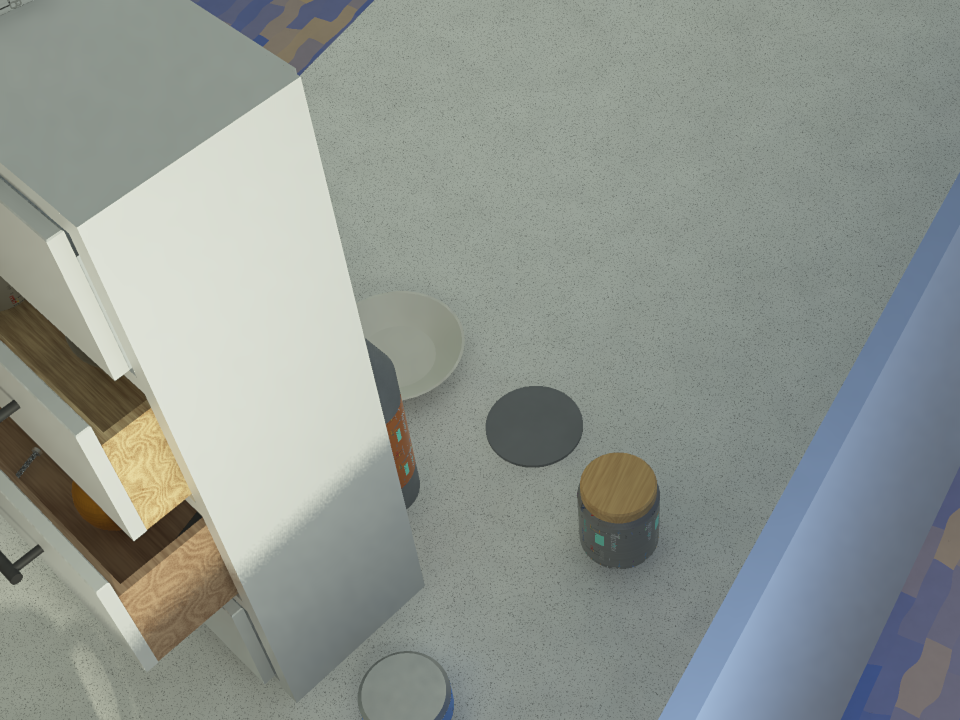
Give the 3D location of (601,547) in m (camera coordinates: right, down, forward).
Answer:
(0.115, 0.178, 1.277)

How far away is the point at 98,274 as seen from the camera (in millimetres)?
783

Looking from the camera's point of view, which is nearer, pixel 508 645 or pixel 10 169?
pixel 10 169

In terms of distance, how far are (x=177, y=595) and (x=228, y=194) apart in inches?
15.18

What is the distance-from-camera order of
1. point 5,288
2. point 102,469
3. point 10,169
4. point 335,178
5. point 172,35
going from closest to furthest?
point 10,169, point 172,35, point 102,469, point 5,288, point 335,178

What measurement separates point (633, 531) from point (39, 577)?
60.1 centimetres

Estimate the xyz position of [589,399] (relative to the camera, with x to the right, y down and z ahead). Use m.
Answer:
(0.117, 0.042, 1.436)

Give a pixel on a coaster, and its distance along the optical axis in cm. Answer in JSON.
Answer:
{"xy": [534, 426], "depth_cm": 141.5}

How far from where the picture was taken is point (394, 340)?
1.505 meters

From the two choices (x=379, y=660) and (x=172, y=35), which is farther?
(x=379, y=660)

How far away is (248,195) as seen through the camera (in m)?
0.839

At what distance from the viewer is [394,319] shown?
4.984 ft

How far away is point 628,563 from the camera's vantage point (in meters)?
1.292

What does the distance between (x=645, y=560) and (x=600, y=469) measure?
111 mm

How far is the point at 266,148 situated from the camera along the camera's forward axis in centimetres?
82.8

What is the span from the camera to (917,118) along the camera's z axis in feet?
5.437

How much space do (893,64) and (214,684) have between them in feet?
3.715

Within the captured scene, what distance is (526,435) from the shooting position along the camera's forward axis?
1.409 m
